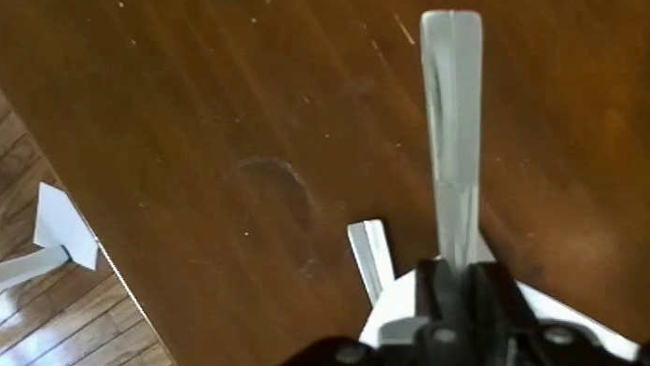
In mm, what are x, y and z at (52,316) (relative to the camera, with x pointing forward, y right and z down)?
(1464, -583, 288)

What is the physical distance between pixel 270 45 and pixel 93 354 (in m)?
1.27

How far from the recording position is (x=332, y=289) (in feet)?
1.15

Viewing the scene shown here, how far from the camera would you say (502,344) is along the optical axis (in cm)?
13.8

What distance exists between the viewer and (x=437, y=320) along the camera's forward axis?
133mm

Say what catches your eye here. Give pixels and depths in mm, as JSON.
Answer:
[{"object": "silver spoon", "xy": [454, 106], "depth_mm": 160}]

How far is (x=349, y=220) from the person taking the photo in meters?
0.34

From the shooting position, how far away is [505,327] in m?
0.14

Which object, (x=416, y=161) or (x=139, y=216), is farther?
(x=139, y=216)

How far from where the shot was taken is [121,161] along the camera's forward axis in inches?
15.34

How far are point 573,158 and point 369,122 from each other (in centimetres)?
9.3

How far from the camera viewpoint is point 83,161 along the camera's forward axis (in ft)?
1.32

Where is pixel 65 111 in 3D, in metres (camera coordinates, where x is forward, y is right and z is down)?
(0.399, -0.148, -0.040)

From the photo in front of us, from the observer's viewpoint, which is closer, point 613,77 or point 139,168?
point 613,77

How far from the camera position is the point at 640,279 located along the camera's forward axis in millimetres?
290

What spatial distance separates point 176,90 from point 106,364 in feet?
3.96

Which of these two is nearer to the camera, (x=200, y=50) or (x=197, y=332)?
(x=200, y=50)

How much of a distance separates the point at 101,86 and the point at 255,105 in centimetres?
9.6
